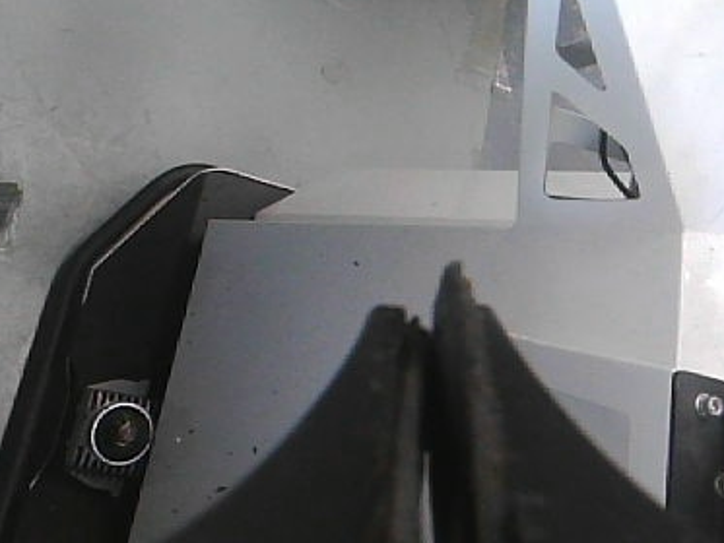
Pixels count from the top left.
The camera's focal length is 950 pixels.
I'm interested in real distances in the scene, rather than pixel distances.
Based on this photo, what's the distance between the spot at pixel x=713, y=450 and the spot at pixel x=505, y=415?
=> A straight line from the spot at pixel x=713, y=450 to the spot at pixel x=505, y=415 would be 252 millimeters long.
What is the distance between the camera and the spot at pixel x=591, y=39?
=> The image puts the spot at pixel x=591, y=39 at a depth of 434 millimeters.
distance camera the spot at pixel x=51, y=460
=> Along the camera's viewing axis, the spot at pixel x=51, y=460 is 805 millimeters out.
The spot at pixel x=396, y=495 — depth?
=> The z-distance from the camera to the spot at pixel x=396, y=495 is 83 millimeters.
